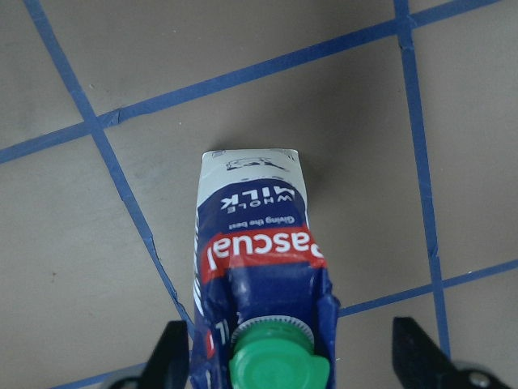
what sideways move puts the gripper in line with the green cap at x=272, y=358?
Left by 8 millimeters
